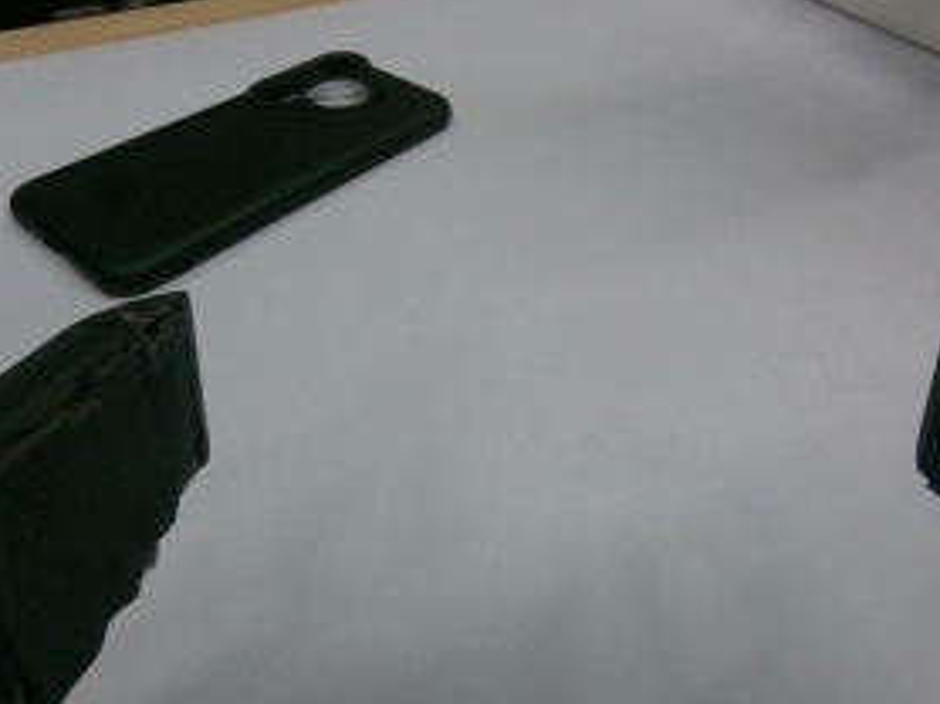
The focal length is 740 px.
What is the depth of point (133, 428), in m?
0.07
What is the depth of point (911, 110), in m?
0.35
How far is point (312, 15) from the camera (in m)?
0.42
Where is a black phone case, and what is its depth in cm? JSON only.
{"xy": [143, 208], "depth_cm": 25.6}
